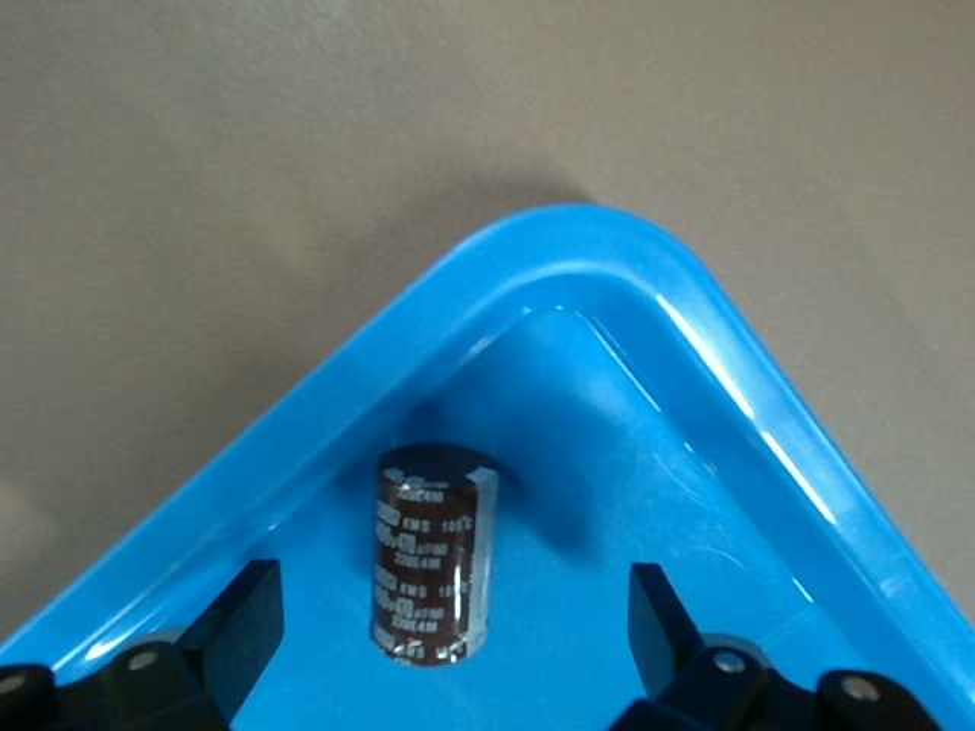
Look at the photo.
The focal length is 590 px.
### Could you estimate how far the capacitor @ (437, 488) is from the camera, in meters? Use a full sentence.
In this image, the depth of the capacitor @ (437, 488) is roughly 0.129 meters.

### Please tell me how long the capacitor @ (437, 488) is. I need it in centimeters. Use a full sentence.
Lengthwise, the capacitor @ (437, 488) comes in at around 5.2 centimeters.

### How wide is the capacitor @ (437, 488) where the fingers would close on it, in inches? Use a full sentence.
The real width of the capacitor @ (437, 488) is roughly 1.0 inches.

